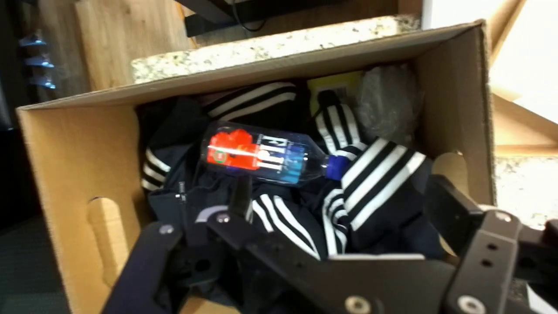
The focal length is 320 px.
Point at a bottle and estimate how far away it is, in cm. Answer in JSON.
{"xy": [277, 156], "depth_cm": 37.2}
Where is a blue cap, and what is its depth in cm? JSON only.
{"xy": [338, 162], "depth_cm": 38.3}
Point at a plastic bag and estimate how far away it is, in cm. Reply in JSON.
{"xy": [390, 95], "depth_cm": 38.5}
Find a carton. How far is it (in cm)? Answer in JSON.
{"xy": [80, 127], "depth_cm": 35.1}
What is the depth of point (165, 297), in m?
0.081
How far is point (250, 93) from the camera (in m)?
0.430
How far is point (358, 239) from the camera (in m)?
0.378
